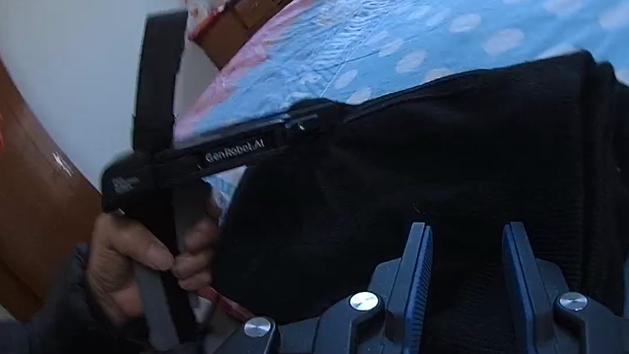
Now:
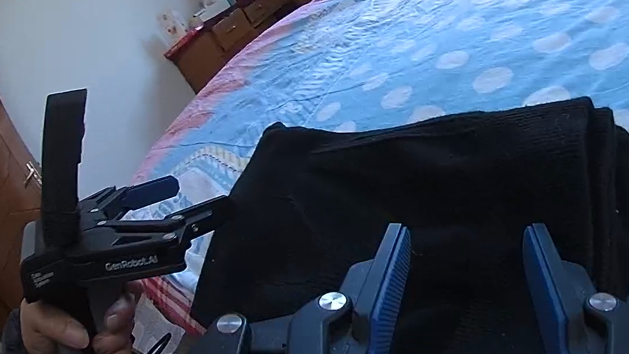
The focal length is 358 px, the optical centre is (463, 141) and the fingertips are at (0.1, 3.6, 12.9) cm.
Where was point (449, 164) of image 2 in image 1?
[451, 122]
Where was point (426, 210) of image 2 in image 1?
[434, 168]
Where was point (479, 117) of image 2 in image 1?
[480, 74]
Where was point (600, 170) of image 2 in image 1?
[595, 127]
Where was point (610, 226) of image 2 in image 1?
[604, 187]
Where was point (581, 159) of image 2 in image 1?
[575, 115]
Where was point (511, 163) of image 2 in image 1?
[508, 119]
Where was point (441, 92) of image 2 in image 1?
[453, 54]
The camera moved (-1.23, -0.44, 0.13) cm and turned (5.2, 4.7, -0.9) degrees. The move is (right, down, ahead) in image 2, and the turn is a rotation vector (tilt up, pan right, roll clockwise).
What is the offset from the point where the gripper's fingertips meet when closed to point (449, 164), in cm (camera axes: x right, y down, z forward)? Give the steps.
Match in image 1: (451, 122)
Lens distortion: small
With the camera's turn undone = (451, 122) rotated by (-5.2, -4.7, 0.9) degrees = (421, 154)
Parallax in x = 421 - 449 = -28 px
Pixels from centre = 421 - 463 = -42 px
Depth = (focal length · move right - pixels from centre · move ahead) / parallax = (358 · (-1.23) - (-42) · 0.13) / (-28) = (-440.34 - (-5.46)) / (-28) = -434.88 / (-28) = 15.5 cm
Right of the camera = (x - centre x) · depth / focal length = (449 - 463) · 15.5 / 358 = -0.6 cm
Down from the camera = (y - centre y) · depth / focal length = (164 - 141) · 15.5 / 358 = 1.0 cm
From the fingertips = (right, down, depth) - fingertips = (-0.6, 1.0, 15.5) - (0.1, 3.6, 12.9) = (-0.7, -2.6, 2.6) cm
Is that point where the fingertips would close? no
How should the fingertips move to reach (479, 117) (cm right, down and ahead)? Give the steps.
Match in image 1: (480, 74)
Lens distortion: small
With the camera's turn undone = (480, 74) rotated by (-5.2, -4.7, 0.9) degrees = (451, 107)
Parallax in x = 451 - 479 = -28 px
Pixels from centre = 451 - 463 = -12 px
Depth = (focal length · move right - pixels from centre · move ahead) / parallax = (358 · (-1.23) - (-12) · 0.13) / (-28) = (-440.34 - (-1.56)) / (-28) = -438.78 / (-28) = 15.7 cm
Right of the camera = (x - centre x) · depth / focal length = (479 - 463) · 15.7 / 358 = 0.7 cm
Down from the camera = (y - centre y) · depth / focal length = (117 - 141) · 15.7 / 358 = -1.1 cm
From the fingertips = (right, down, depth) - fingertips = (0.7, -1.1, 15.7) - (0.1, 3.6, 12.9) = (0.6, -4.7, 2.8) cm
Is that point where the fingertips would close? no
